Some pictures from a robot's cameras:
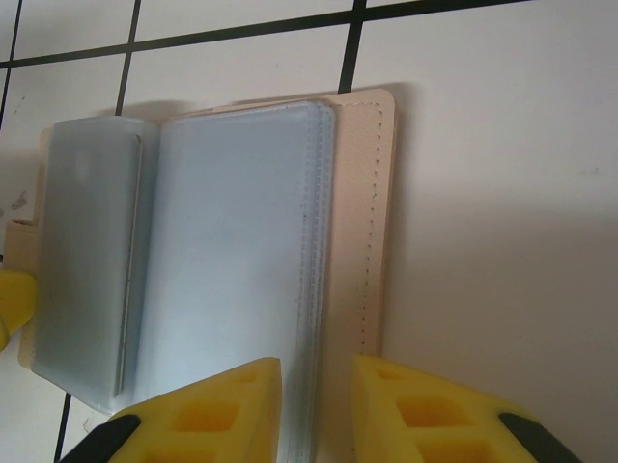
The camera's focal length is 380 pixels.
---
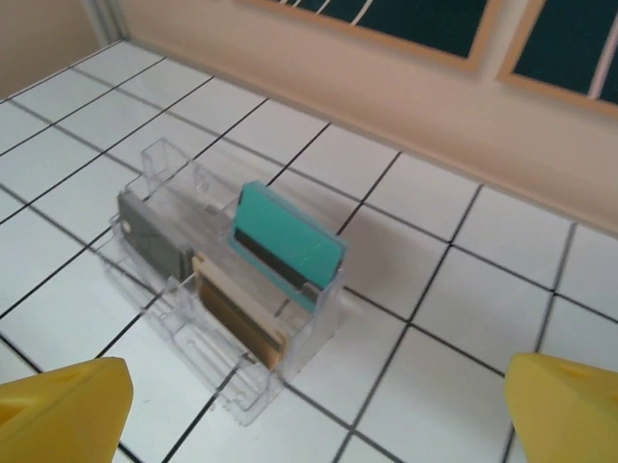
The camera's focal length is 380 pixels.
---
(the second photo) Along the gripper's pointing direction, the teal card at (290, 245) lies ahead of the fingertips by 15 cm.
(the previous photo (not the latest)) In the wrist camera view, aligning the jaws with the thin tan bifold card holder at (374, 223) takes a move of 1 cm to the right and 3 cm up.
